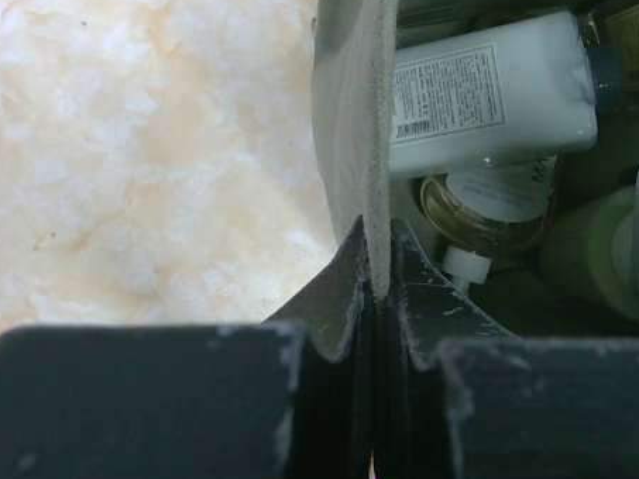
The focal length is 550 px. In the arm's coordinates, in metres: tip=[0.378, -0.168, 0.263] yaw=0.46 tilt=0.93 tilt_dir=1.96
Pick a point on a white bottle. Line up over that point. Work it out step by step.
White bottle: pixel (485, 99)
Going straight down, the gripper lands at: (361, 208)
Gap right in the image ≈ 0.067 m
Gap up in the image ≈ 0.063 m
Image right, in the arm's axes = (cos(yaw), sin(yaw)) = (cos(0.46), sin(0.46)) = (0.896, 0.444)
Image up, in the arm's axes = (-sin(yaw), cos(yaw)) = (-0.444, 0.896)
Move = gap right × image right + gap up × image up = 0.067 × (0.896, 0.444) + 0.063 × (-0.444, 0.896) = (0.032, 0.086) m
Target = tip + move = (0.378, -0.168) + (0.032, 0.086) = (0.410, -0.082) m
Length of the move = √(0.032² + 0.086²) = 0.092 m
Lined up already (within 0.02 m)? 0.092 ≥ 0.02, so no
